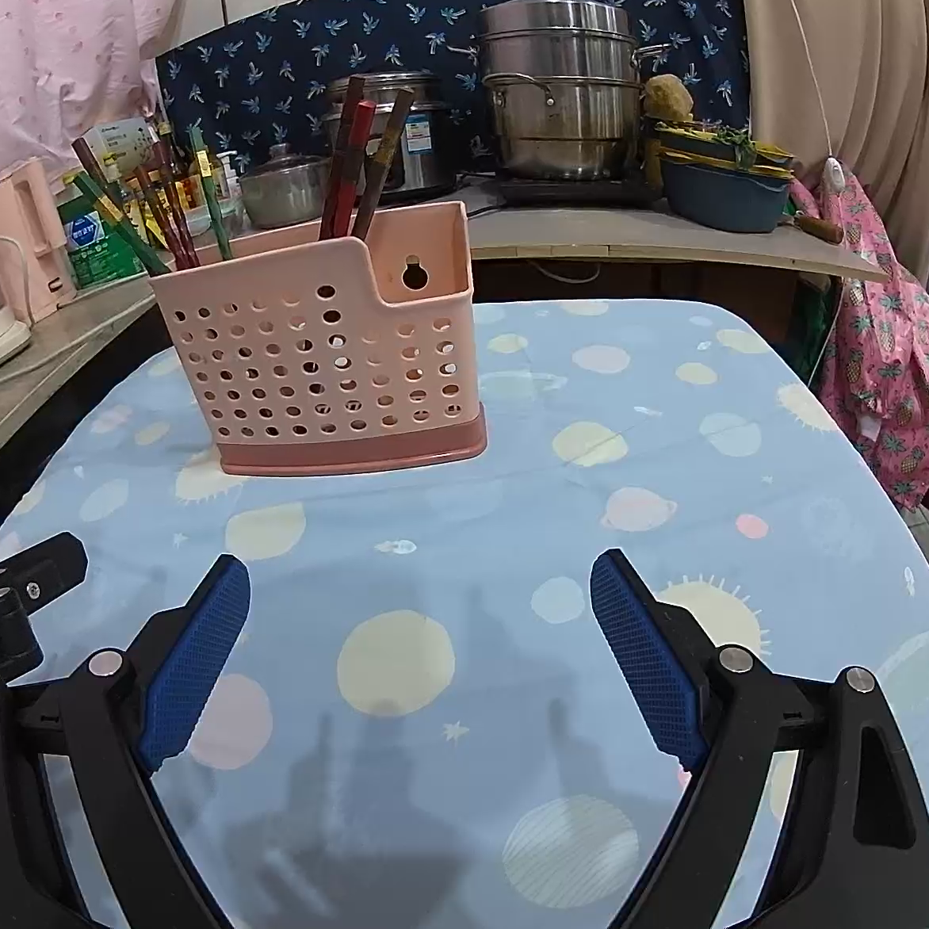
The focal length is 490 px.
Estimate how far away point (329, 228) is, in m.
0.226
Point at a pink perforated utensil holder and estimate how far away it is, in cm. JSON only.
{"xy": [323, 358], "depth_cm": 26.8}
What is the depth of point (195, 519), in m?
0.292
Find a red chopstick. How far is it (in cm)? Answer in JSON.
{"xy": [345, 193], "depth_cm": 20.9}
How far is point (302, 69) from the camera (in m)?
0.911
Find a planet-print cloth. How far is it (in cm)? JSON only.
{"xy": [420, 741], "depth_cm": 17.0}
